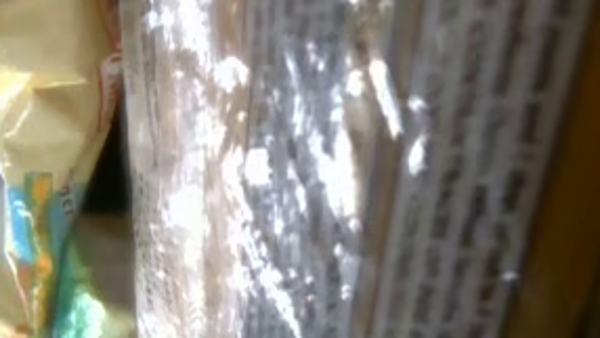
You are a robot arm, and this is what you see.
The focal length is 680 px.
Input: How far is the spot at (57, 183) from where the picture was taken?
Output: 150 mm
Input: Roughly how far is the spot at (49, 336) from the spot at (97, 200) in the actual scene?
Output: 41 mm
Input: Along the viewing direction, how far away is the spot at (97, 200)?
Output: 165 mm
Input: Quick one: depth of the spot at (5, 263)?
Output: 175 mm
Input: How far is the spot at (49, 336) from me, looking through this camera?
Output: 177 mm
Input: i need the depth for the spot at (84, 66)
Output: 133 mm
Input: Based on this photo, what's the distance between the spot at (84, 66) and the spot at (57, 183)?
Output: 31 mm
